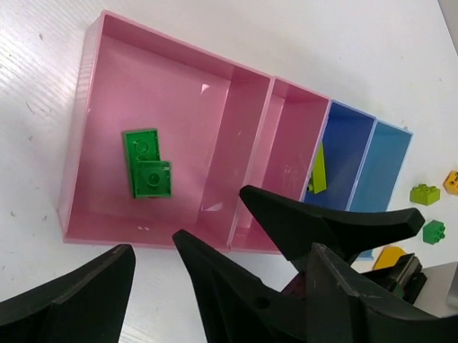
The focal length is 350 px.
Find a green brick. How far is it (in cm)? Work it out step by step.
Location: (423, 195)
Endpoints: (410, 192), (439, 197)
Size in the image = sqrt((439 - 410)^2 + (197 - 192)^2) = 29 px
True size: about 4.5 cm
Distance from the camera = focal length * true size / size in the image = 350 * 4.5 / 29 = 54.3 cm
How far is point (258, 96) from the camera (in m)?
0.323
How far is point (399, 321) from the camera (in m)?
0.062
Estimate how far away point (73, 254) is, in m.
0.341
